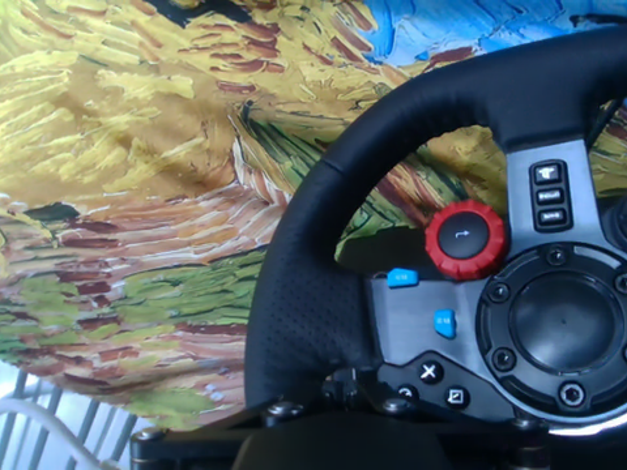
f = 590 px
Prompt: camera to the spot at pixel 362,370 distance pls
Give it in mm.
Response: 255 mm

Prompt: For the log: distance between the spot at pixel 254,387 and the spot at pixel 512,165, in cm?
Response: 15.2 cm

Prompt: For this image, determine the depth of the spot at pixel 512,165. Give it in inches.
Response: 10.3 in

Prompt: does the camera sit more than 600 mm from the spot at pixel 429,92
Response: nope

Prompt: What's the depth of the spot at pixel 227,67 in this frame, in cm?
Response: 40.2 cm

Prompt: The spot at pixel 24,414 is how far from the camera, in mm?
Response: 609 mm

